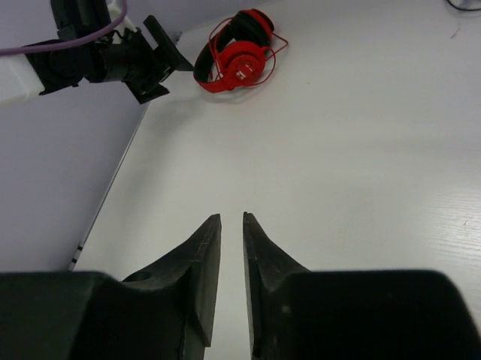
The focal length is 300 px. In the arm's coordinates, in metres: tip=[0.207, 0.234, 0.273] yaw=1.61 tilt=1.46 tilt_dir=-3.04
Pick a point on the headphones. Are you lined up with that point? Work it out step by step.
Headphones: pixel (239, 60)
Going straight down, the gripper lands at: (360, 301)
Gap right in the image ≈ -0.096 m
Gap up in the image ≈ 0.399 m
Image right, in the arm's axes = (cos(yaw), sin(yaw)) = (cos(1.61), sin(1.61)) = (-0.039, 0.999)
Image up, in the arm's axes = (-sin(yaw), cos(yaw)) = (-0.999, -0.039)
Move = gap right × image right + gap up × image up = -0.096 × (-0.039, 0.999) + 0.399 × (-0.999, -0.039) = (-0.395, -0.111) m
New position = tip + move = (0.207, 0.234) + (-0.395, -0.111) = (-0.188, 0.123) m
Length of the move = √((-0.395)² + (-0.111)²) = 0.410 m
Lined up (within 0.02 m)? 0.410 ≥ 0.02, so no
